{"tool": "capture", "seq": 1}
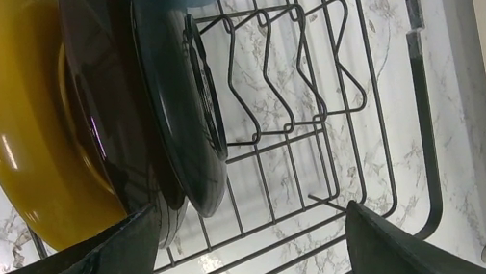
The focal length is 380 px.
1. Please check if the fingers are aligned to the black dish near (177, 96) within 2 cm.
No
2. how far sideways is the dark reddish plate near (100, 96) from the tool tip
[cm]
5.7 cm to the left
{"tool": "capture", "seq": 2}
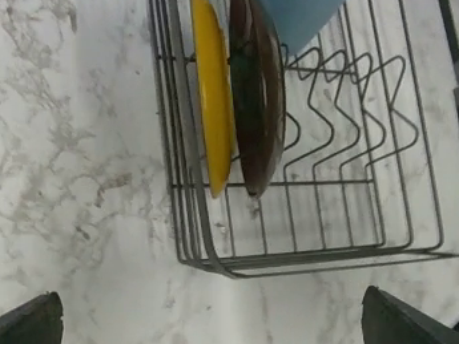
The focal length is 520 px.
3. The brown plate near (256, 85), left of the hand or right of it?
Right
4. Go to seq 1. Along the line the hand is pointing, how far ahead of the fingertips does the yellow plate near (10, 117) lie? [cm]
2.0 cm
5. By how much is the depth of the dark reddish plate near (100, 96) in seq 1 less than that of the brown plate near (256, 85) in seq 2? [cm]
19.2 cm
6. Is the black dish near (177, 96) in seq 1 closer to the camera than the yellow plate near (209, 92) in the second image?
Yes
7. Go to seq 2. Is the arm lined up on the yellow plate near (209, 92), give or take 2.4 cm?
No
